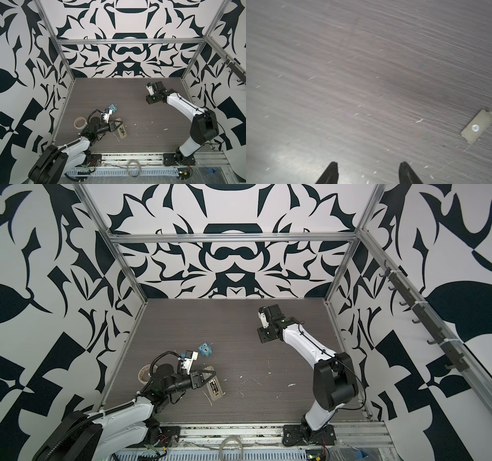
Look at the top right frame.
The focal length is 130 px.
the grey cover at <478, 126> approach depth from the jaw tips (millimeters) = 106
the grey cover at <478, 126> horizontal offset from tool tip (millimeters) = 188 to the right
